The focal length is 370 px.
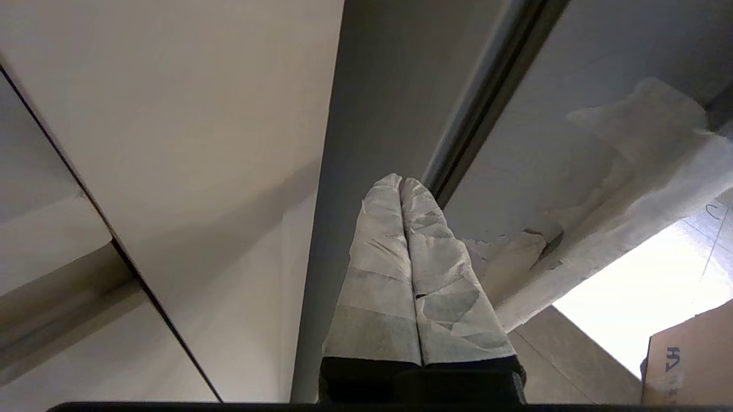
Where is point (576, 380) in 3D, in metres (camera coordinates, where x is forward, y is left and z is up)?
(1.127, -0.636, -0.515)

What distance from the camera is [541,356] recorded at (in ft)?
3.780

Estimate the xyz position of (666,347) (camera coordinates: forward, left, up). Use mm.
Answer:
(1191, -965, -440)

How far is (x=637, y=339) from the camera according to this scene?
47.86 inches

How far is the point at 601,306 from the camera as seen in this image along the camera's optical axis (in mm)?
1269

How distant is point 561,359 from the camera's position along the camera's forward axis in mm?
1156

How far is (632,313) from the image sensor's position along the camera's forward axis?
1263 millimetres

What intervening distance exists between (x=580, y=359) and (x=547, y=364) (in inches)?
4.64

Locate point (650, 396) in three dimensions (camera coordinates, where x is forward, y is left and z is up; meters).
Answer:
(1.152, -0.881, -0.577)

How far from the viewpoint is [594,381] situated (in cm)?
113.1

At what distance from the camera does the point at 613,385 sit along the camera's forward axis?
1.128m

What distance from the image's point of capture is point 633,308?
1278 millimetres

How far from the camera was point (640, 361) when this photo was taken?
117.7 centimetres
